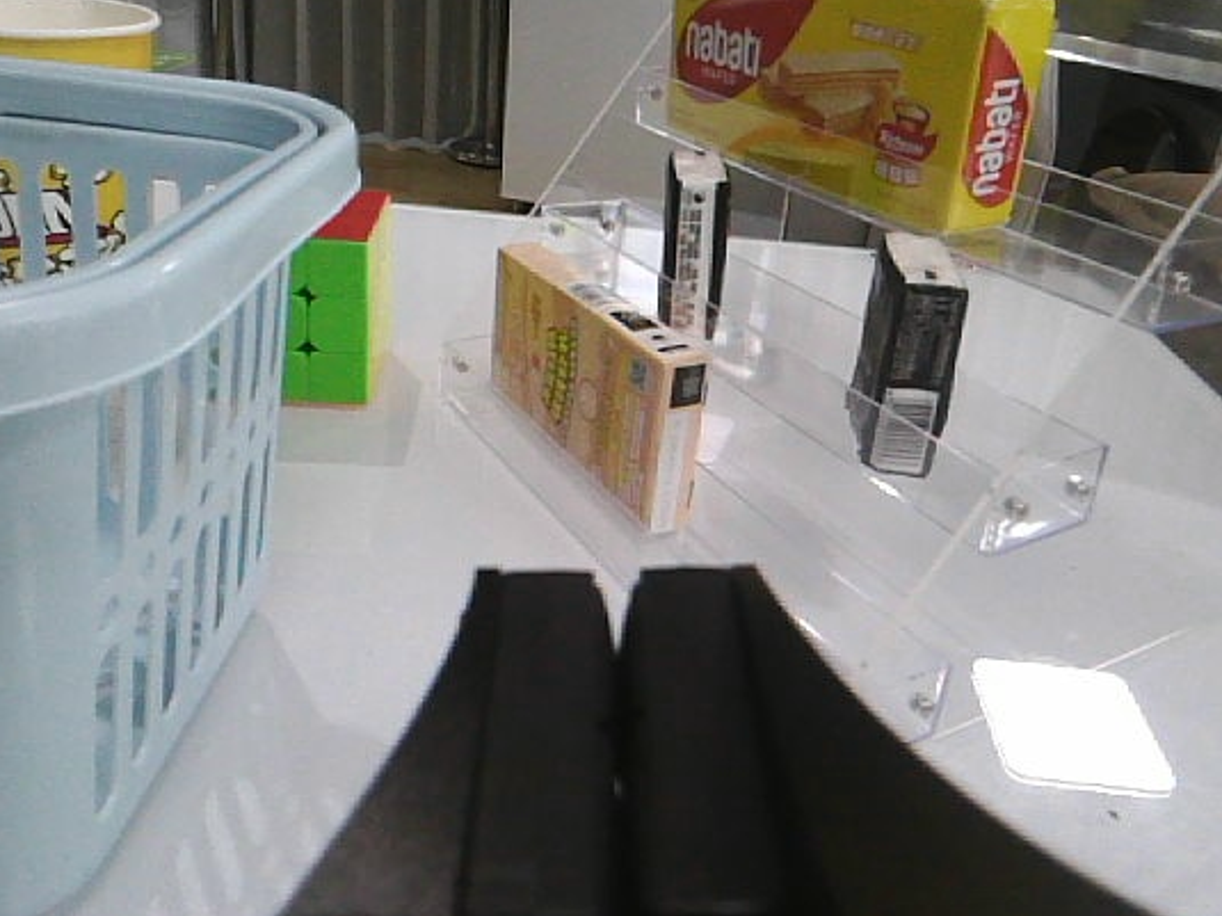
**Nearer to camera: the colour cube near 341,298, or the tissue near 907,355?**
I'd say the tissue.

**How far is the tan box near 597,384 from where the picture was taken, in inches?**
Approximately 19.5 in.

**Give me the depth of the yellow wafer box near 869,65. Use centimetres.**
Its depth is about 45.3 cm.

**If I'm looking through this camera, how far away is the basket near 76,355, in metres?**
Estimated at 0.207 m.

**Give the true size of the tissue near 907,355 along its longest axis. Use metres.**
0.084 m or so.

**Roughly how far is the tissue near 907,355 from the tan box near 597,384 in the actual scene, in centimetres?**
Just about 15.5 cm.

